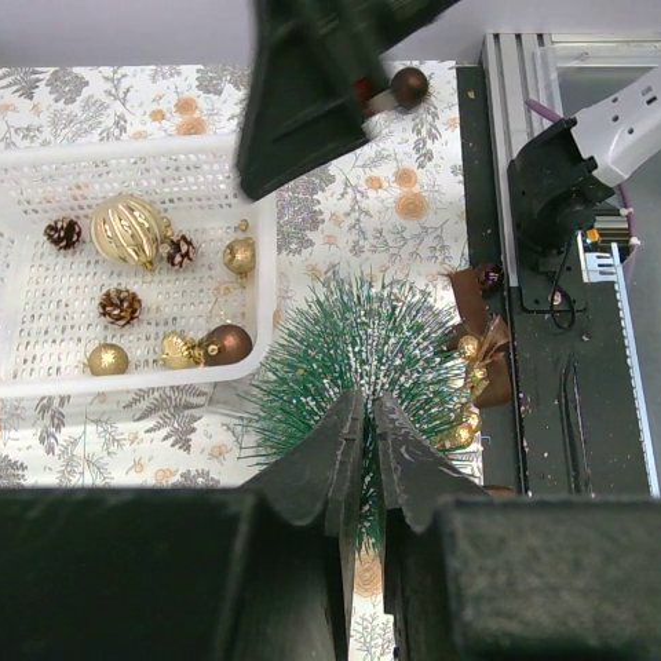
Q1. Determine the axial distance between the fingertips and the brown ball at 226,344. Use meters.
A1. Approximately 0.257 meters.

